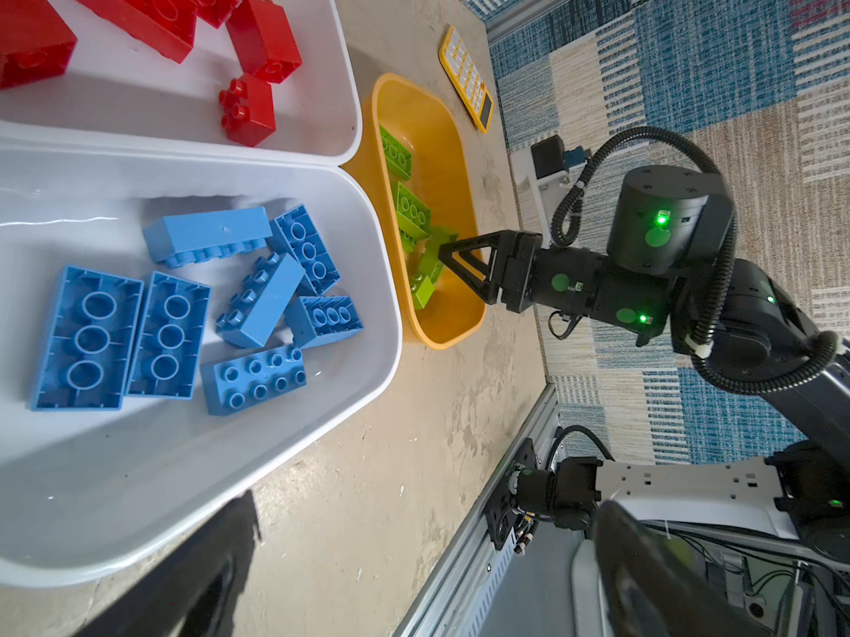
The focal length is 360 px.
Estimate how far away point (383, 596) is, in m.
0.353
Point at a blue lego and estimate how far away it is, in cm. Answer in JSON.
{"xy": [91, 325], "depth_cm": 17.6}
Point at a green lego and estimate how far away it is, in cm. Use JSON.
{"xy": [412, 212], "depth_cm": 38.2}
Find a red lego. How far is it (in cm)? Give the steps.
Location: (257, 25)
Edges: (236, 51), (290, 30)
Apparent size = √((290 - 236)² + (51 - 30)²) = 58 px
True size ≈ 4.3 cm
Depth = focal length × true size / apparent size = 360 × 4.3 / 58 = 26.7 cm
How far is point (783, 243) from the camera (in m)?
0.590
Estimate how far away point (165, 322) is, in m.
0.207
